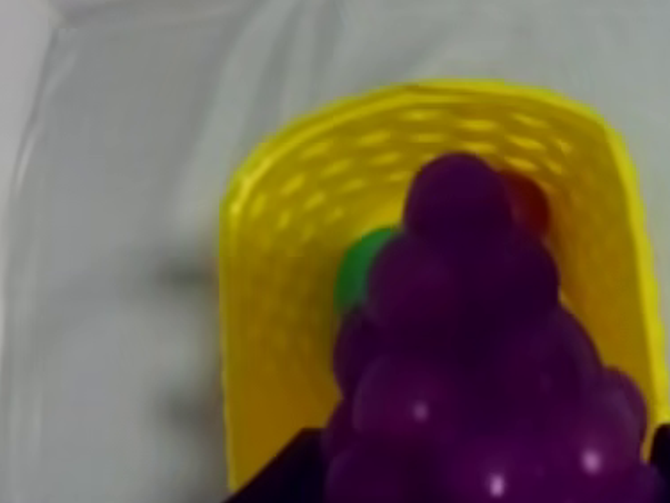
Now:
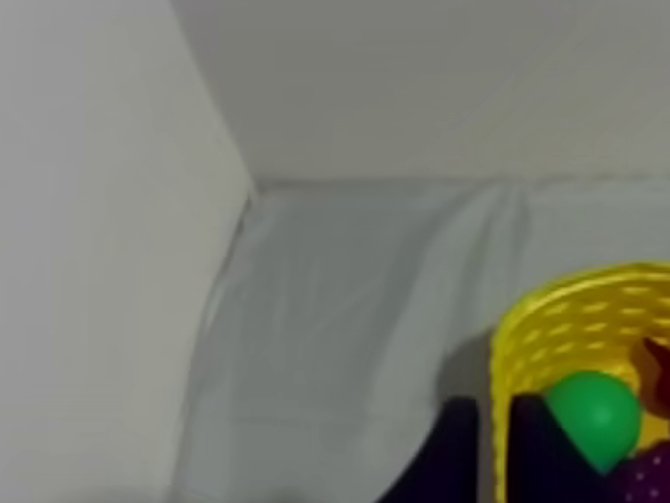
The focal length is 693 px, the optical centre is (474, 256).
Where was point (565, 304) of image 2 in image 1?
[328, 141]
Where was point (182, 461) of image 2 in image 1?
[1, 343]
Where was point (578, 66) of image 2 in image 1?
out of view
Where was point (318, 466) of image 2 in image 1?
[116, 337]
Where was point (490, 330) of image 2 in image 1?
hidden
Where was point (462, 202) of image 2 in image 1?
[267, 0]
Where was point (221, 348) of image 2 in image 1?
[26, 211]
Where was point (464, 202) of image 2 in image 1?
[269, 0]
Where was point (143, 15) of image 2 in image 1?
out of view
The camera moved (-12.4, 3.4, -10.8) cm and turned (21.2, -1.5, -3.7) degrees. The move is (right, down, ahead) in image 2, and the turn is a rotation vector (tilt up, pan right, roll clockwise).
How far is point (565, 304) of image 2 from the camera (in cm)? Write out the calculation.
Same point in image 1: (328, 141)
Lens distortion: small
Corrected for the turn = (328, 141) rotated by (-21.2, 1.5, 3.7) degrees = (346, 392)
Disparity in x = 346 - 565 = -219 px
Pixels from centre = 346 - 474 = -128 px
Depth = (focal length * move right - pixels from centre * move ahead) / disparity = (693 * (-12.4) - (-128) * (-10.8)) / (-219) = (-8593.2 - 1382.4) / (-219) = -9975.6 / (-219) = 45.6 cm
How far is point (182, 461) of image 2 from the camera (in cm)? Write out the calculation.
Same point in image 1: (1, 343)
Lens distortion: too large to triangulate
Depth: about 50.2 cm
